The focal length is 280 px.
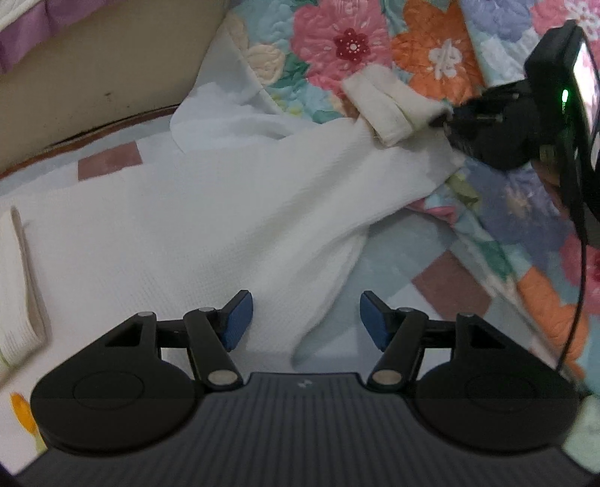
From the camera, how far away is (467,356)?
0.208ft

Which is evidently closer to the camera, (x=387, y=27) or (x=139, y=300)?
(x=139, y=300)

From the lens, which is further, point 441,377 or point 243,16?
point 243,16

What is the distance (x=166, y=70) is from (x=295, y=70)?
0.477 ft

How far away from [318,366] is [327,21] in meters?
0.34

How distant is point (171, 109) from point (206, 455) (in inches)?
13.56

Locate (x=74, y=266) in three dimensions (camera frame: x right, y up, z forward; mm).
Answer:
(-163, -17, 150)

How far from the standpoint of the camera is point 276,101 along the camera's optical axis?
0.29 metres

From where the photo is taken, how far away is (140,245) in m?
0.18

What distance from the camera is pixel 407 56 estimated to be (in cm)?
28.9

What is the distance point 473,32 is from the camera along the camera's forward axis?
0.687ft

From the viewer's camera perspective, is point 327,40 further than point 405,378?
Yes

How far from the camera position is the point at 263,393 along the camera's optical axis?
57mm

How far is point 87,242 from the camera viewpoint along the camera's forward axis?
165mm

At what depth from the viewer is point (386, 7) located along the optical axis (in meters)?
0.24

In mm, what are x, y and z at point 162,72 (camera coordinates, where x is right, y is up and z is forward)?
(-153, 186, 236)

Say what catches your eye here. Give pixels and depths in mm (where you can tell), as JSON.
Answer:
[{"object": "floral quilt", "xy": [338, 41], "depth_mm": 262}, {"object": "paler sheet", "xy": [409, 244]}, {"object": "white garment", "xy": [210, 225]}, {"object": "cream ribbed cuff", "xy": [390, 112]}]

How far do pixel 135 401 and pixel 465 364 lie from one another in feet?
0.27
